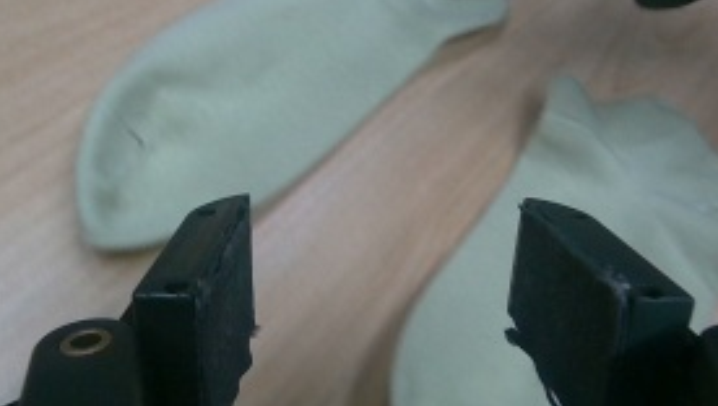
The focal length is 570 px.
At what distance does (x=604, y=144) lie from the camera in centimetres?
20.8

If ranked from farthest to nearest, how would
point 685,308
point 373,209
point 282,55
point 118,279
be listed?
point 282,55
point 373,209
point 118,279
point 685,308

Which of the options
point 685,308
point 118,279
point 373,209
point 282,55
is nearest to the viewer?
point 685,308

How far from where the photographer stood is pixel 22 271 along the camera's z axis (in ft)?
0.48

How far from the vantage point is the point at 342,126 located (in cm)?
19.6

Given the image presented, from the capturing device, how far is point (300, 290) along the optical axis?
0.16 m

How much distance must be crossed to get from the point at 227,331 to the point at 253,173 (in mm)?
100

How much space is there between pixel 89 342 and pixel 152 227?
96 millimetres

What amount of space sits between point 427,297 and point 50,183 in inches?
4.60

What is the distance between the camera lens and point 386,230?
0.18m

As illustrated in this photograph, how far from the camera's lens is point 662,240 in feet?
0.64

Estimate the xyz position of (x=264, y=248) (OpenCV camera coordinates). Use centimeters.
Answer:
(-2.8, 1.4, 16.7)

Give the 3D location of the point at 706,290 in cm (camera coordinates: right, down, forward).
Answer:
(11.3, 2.8, 18.7)

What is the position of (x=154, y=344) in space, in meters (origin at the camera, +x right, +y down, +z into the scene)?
(-0.027, 0.019, 0.072)

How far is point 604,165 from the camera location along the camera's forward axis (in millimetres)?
207

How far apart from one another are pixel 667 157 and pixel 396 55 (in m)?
0.11

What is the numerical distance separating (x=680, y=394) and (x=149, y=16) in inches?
7.71

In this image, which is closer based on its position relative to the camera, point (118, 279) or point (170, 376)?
point (170, 376)

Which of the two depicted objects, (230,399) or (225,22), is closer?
(230,399)

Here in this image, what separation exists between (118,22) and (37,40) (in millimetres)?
27

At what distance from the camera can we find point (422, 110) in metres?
0.21

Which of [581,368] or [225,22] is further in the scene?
[225,22]

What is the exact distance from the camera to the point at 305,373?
15.1 centimetres
